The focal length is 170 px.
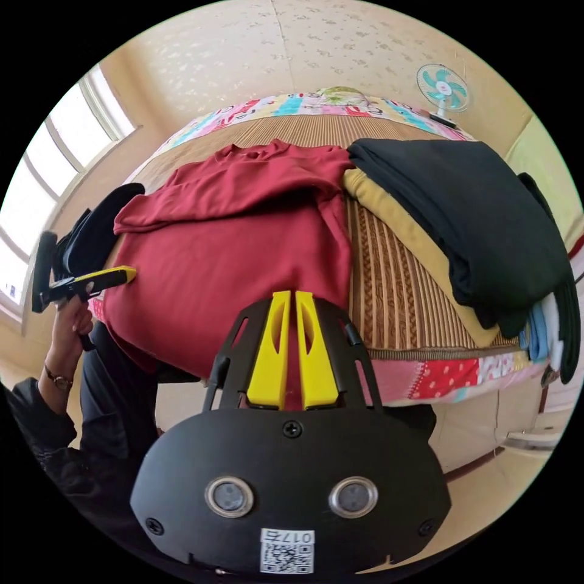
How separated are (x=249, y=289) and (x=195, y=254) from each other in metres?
0.13

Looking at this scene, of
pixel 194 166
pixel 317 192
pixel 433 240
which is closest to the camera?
pixel 433 240

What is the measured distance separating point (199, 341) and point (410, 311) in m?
0.29

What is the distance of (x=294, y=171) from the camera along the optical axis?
25.8cm

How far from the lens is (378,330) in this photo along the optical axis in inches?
7.55

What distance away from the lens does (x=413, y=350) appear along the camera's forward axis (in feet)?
0.58

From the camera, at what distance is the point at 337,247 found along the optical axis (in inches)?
9.08

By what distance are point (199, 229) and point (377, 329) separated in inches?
13.49

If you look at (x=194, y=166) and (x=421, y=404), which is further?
(x=194, y=166)

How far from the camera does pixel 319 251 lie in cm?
22.5

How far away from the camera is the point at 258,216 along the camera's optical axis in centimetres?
27.9

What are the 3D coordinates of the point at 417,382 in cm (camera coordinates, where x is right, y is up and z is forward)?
(17.0, -11.3, 17.2)

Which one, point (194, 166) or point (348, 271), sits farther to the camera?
point (194, 166)

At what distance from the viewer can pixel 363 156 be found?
0.709 feet

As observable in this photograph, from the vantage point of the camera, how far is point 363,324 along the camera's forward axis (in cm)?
19.6

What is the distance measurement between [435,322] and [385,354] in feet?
0.31

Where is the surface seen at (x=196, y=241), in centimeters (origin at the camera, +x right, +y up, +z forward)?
(-16.9, 10.2, 27.9)

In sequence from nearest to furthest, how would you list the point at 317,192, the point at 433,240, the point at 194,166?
the point at 433,240 → the point at 317,192 → the point at 194,166

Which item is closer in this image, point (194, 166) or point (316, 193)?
point (316, 193)

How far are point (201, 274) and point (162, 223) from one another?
0.720ft

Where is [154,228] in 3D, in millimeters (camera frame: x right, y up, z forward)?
(-323, 164, 317)

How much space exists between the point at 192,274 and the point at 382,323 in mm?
288

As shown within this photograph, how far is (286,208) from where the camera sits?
27.5cm
